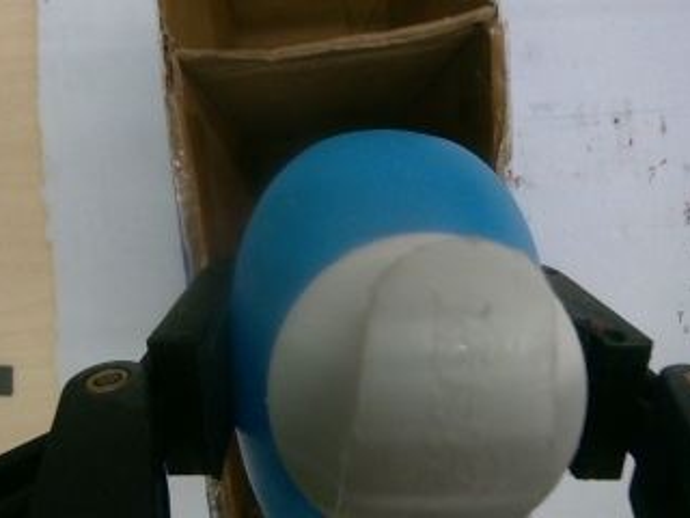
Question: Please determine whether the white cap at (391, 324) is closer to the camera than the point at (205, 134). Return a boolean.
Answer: True

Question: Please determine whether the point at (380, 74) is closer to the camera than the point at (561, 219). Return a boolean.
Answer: True

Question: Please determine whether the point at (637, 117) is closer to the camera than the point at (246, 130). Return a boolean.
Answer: False

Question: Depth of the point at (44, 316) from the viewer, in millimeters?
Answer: 313 mm.

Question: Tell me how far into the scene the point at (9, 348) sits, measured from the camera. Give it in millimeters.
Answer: 315 mm.

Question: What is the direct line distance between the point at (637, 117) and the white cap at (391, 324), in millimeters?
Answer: 329 mm.

